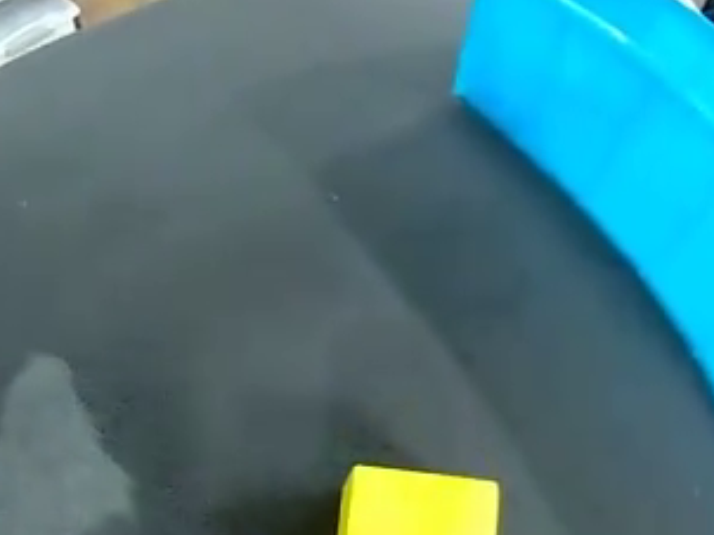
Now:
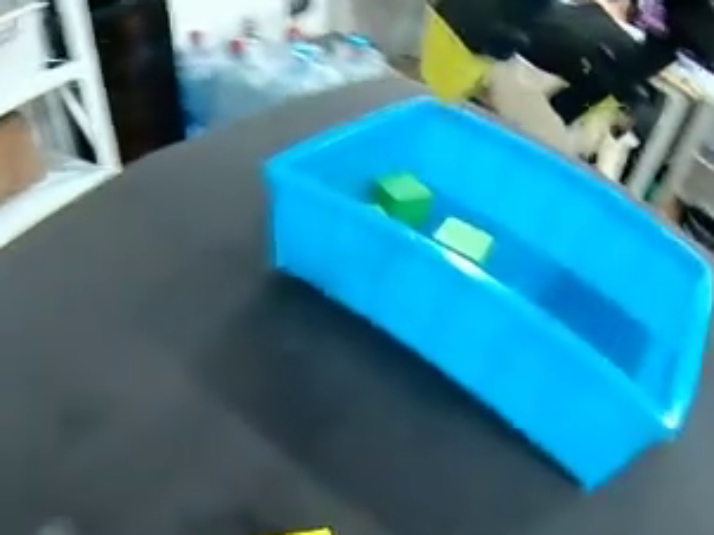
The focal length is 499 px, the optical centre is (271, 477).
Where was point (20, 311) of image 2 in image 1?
[91, 85]
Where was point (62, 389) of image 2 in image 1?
[117, 174]
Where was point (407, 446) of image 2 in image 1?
[600, 379]
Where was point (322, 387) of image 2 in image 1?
[499, 255]
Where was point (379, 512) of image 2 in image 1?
[547, 465]
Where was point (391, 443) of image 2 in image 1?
[580, 368]
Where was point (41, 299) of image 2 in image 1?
[123, 74]
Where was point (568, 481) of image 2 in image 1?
out of view
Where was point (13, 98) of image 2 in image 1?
out of view
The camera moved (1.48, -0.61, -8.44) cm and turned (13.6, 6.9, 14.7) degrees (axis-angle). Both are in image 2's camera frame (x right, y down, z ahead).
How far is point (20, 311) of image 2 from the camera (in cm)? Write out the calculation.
Match in image 1: (91, 85)
Lens distortion: too large to triangulate
Depth ≈ 27.5 cm
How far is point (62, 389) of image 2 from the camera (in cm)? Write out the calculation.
Match in image 1: (117, 174)
Lens distortion: too large to triangulate
Depth ≈ 24.8 cm
